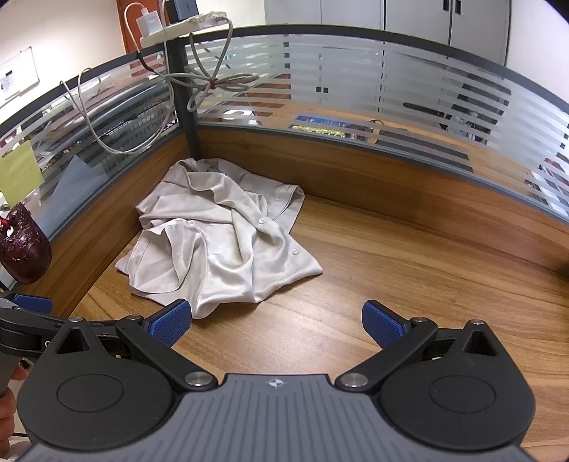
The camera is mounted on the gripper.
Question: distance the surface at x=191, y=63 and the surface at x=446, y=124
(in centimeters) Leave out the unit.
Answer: 47.5

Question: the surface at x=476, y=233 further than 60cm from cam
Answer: No.

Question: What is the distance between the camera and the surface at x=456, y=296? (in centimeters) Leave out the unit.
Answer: 33.6

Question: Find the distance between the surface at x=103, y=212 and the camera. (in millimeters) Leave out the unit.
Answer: 396

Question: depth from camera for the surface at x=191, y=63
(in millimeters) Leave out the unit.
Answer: 424

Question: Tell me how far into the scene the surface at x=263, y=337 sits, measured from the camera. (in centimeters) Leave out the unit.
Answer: 32.9

